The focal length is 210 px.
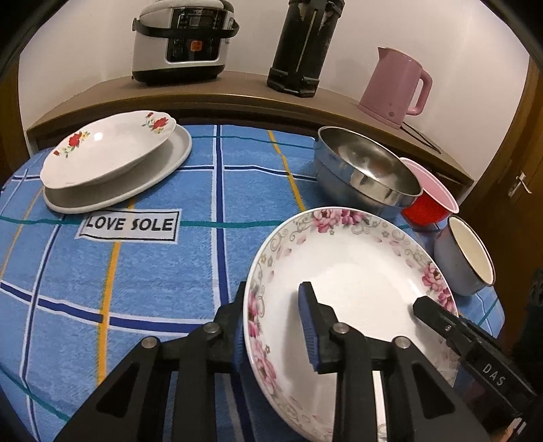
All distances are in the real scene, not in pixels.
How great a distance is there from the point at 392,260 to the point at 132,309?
0.670 feet

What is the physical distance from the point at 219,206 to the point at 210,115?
0.712 ft

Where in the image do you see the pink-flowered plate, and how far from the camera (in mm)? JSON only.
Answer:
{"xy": [353, 289], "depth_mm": 143}

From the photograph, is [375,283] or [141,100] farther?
[141,100]

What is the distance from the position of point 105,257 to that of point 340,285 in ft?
0.570

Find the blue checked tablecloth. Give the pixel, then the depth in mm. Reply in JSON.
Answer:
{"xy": [153, 272], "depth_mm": 120}

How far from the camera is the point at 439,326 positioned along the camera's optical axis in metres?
0.108

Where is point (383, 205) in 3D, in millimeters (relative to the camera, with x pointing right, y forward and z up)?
(97, 164, 25)

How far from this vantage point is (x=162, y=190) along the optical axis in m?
0.169

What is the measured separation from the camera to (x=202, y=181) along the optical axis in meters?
0.186

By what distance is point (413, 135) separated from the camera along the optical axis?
49.8 centimetres

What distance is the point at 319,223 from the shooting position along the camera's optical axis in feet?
0.510

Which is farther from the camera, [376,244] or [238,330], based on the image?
[376,244]

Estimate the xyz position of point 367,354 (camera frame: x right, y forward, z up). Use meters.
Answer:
(0.034, 0.061, -0.044)

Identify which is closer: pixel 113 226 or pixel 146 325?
pixel 146 325

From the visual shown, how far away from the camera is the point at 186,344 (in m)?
0.068

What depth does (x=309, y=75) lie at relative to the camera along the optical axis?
33.1cm

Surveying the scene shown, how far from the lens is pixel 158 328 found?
9.9 cm

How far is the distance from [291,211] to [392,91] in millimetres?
510
